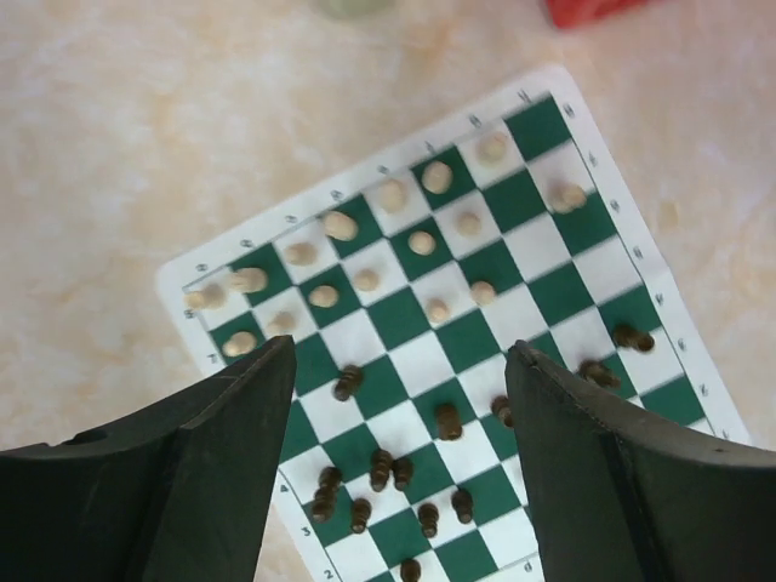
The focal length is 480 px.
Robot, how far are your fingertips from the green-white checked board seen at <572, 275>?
The gap is 229 mm.

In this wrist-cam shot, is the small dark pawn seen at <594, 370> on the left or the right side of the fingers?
The answer is right.

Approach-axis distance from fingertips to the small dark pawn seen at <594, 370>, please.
The small dark pawn seen at <594, 370>: 86 mm.

